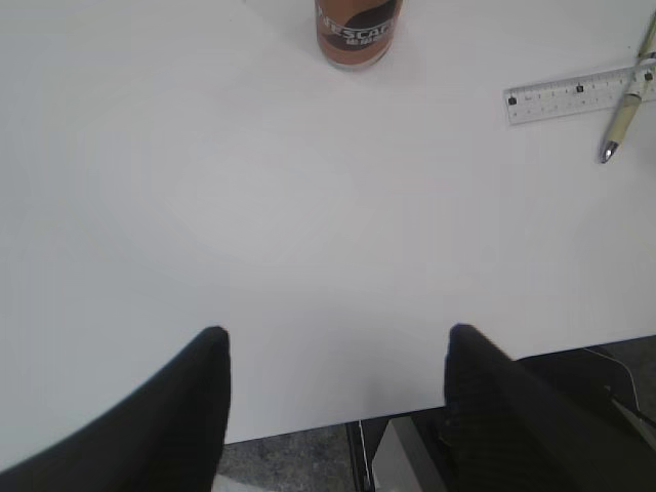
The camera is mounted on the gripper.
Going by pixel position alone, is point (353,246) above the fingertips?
Yes.
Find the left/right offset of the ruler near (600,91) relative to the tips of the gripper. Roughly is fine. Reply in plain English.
Lining my fingers up with the ruler near (600,91) takes a sideways move of 20 cm to the right.
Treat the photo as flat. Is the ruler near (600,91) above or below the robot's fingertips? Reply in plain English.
In the photo, the ruler near (600,91) is above the robot's fingertips.
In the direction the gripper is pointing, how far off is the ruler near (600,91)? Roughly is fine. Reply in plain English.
Along the gripper's pointing direction, the ruler near (600,91) lies ahead of the fingertips by 30 cm.
